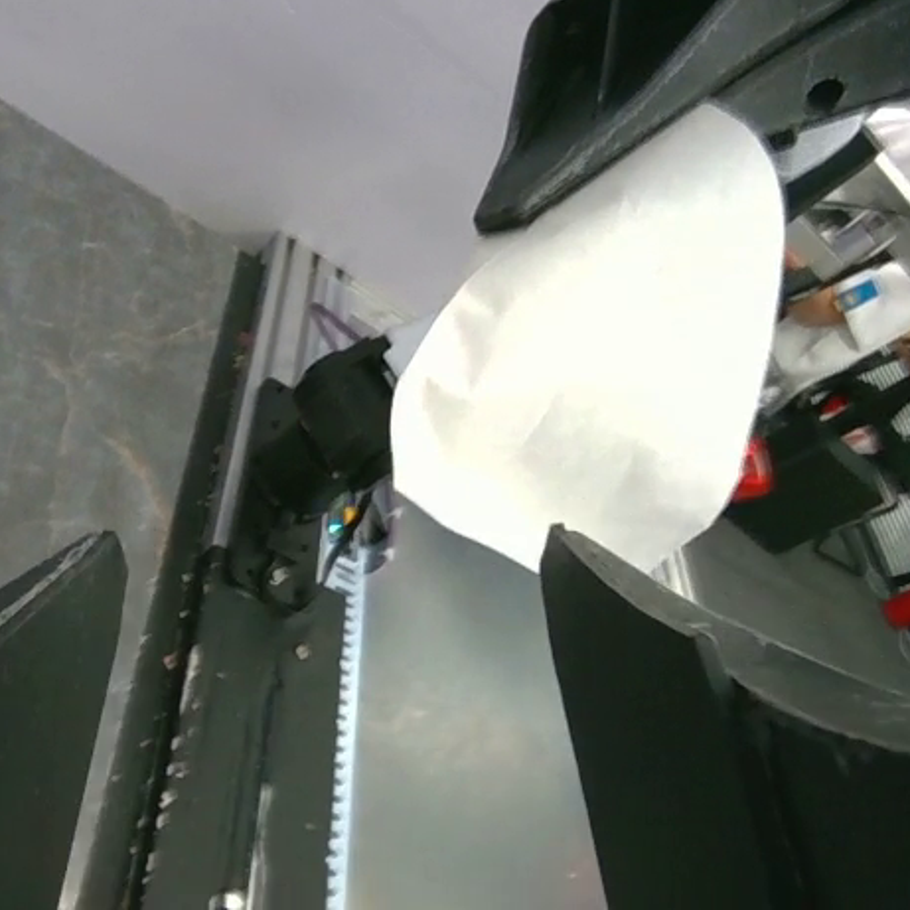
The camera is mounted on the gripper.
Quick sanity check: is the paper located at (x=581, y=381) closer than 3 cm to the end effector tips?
No
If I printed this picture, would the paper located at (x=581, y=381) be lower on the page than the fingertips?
No
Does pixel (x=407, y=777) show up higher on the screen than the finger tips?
No
